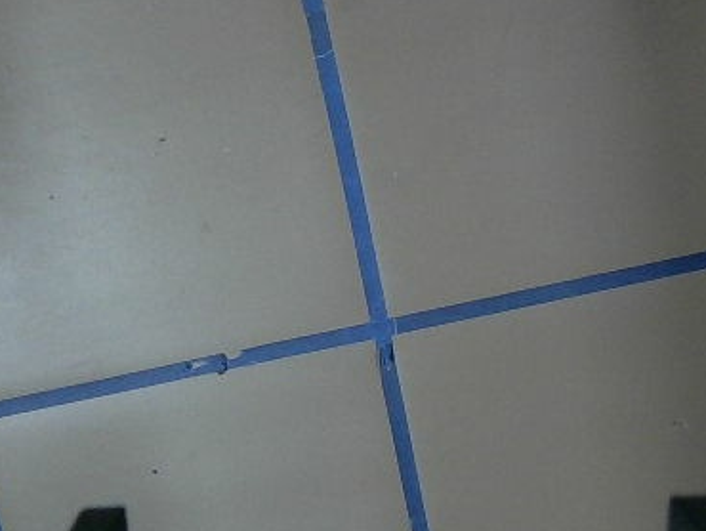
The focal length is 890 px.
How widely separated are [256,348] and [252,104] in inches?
5.44

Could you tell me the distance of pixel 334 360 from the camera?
0.51m

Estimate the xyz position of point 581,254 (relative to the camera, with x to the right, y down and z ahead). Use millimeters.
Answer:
(127, -6, 498)

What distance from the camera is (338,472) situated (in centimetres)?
53.0

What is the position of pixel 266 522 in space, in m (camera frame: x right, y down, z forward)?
(-0.052, 0.152, 0.538)

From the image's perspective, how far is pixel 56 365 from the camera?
50.1cm

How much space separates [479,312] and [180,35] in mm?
223

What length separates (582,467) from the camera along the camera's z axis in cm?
53.8

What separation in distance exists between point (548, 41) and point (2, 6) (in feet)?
0.93

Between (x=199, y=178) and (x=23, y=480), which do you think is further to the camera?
(x=23, y=480)

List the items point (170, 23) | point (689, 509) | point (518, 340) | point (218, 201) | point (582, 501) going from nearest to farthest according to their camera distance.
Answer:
point (689, 509), point (170, 23), point (218, 201), point (518, 340), point (582, 501)

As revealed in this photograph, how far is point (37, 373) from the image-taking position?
0.50 meters

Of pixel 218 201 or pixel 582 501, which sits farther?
pixel 582 501

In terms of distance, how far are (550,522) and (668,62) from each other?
27.7cm

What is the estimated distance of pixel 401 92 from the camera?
1.527 feet

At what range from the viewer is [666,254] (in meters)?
0.50

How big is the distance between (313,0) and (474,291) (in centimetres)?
18.2

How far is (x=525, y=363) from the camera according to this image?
1.694 feet

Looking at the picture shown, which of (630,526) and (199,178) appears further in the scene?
(630,526)

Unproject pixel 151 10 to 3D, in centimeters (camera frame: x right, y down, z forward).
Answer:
(-10.3, -13.1, 44.5)

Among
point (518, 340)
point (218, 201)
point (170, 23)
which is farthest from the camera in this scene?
point (518, 340)

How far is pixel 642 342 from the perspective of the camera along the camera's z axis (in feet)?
1.69

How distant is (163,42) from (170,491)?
259 millimetres
